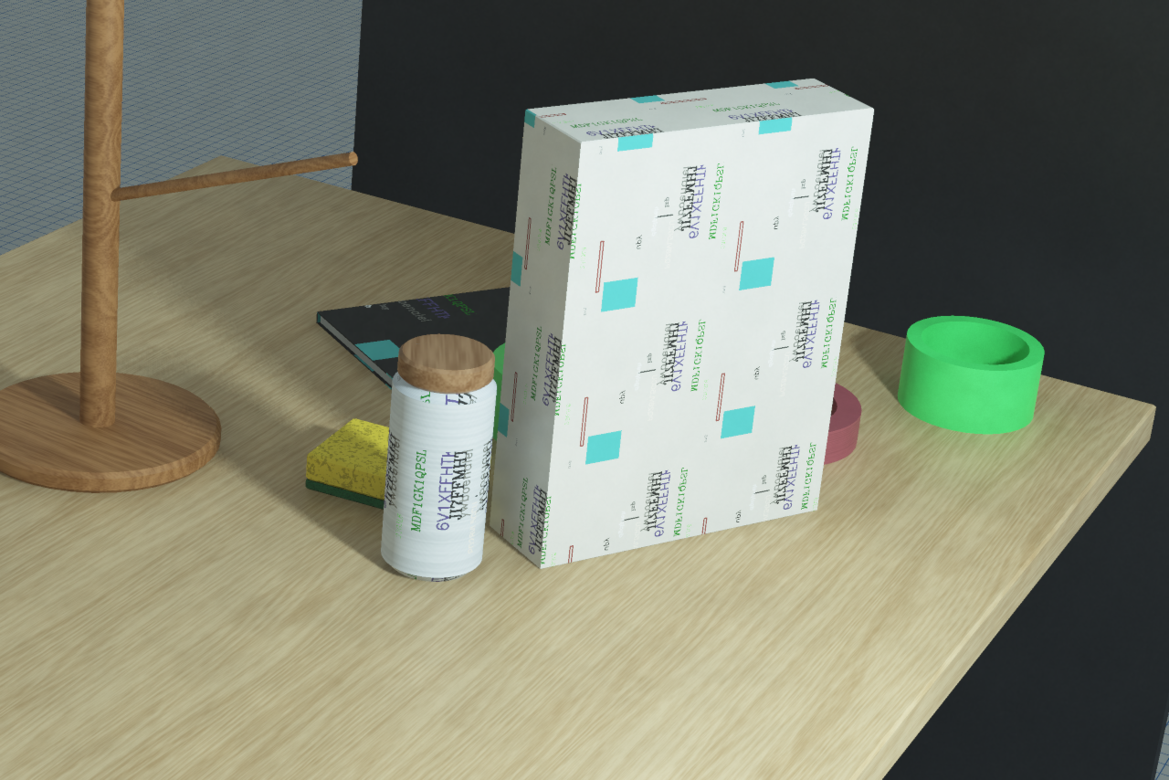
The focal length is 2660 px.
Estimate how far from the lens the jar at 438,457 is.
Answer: I'd say 153cm.
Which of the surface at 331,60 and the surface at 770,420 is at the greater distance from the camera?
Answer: The surface at 331,60 sits farther back.
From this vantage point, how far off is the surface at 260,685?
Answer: Roughly 145cm.
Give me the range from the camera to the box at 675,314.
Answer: That's 158cm.
